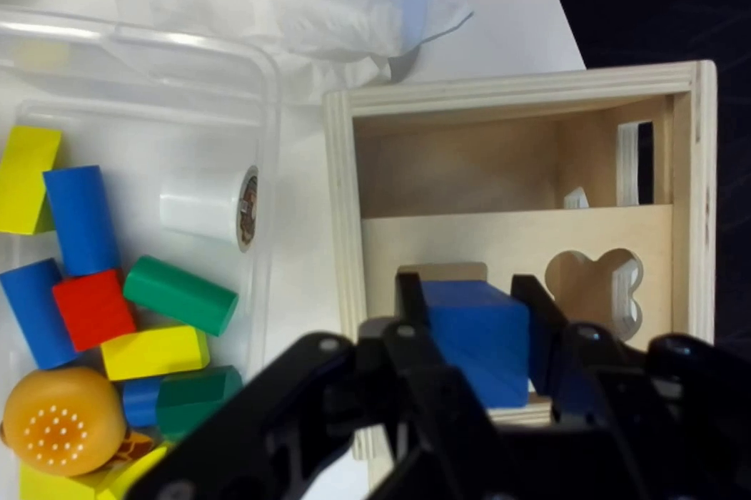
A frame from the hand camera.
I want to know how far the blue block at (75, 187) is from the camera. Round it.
That's 29 cm.
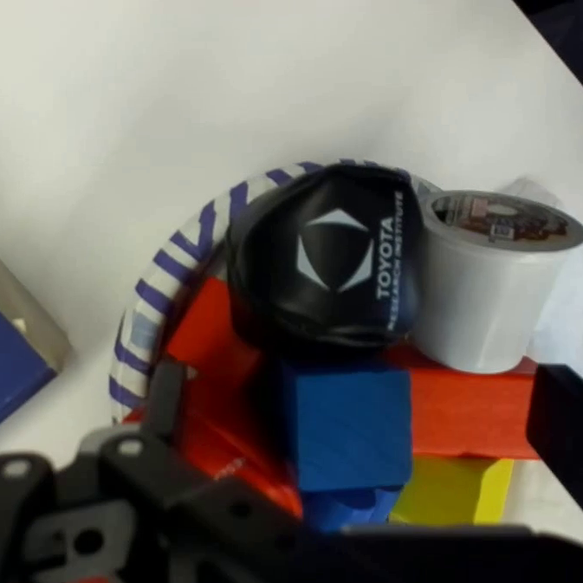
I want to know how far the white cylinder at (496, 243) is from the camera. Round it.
That's 18 cm.
